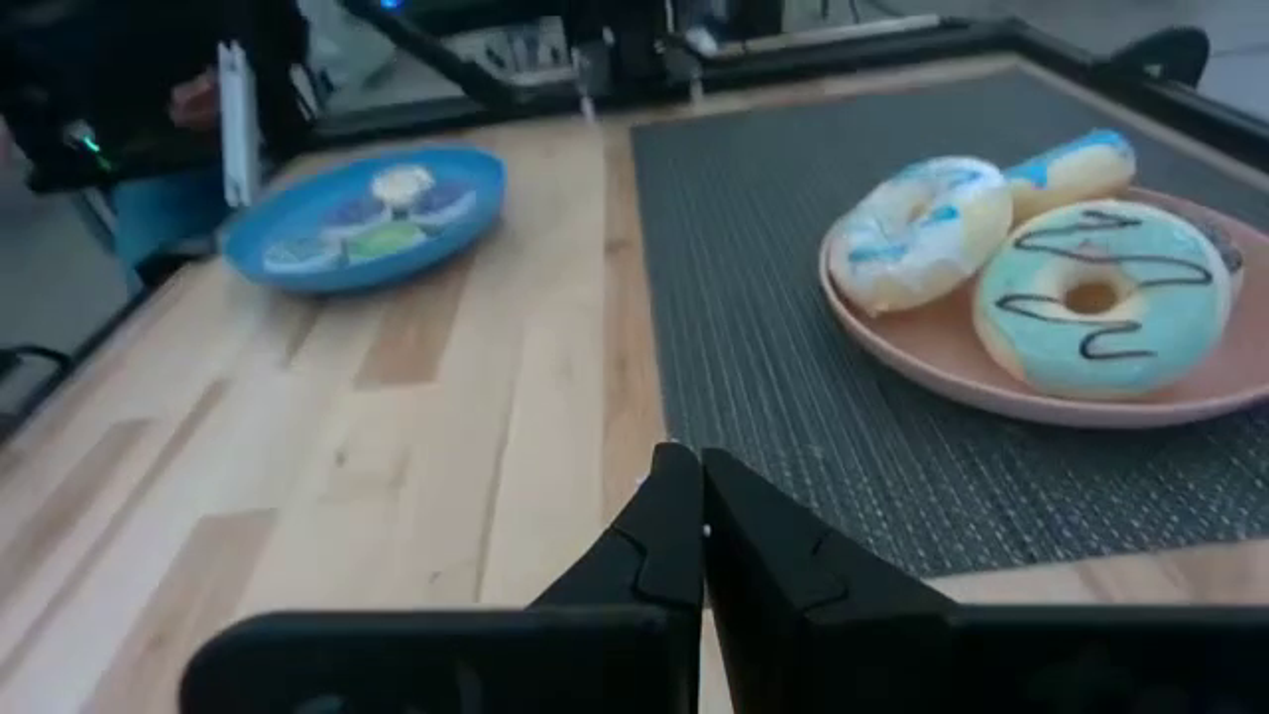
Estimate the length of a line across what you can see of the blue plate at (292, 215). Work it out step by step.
Physical size ≈ 18.7 cm
Opposite edges: (236, 267), (505, 178)
Size in pixels = √((505 − 236)² + (267 − 178)²) = 283 px
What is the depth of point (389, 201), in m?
0.476
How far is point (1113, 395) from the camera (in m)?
0.232
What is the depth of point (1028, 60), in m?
0.607
